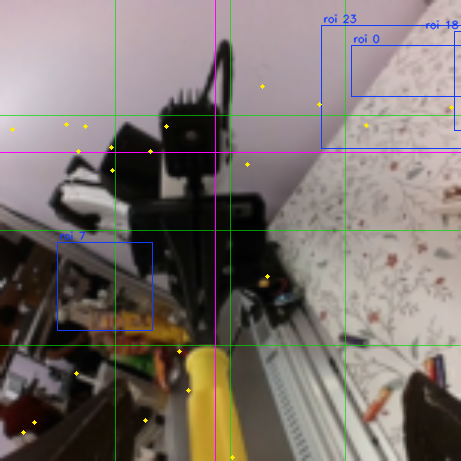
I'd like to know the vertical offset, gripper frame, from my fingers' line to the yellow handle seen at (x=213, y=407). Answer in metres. 0.008 down
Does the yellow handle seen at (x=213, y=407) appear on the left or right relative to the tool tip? left
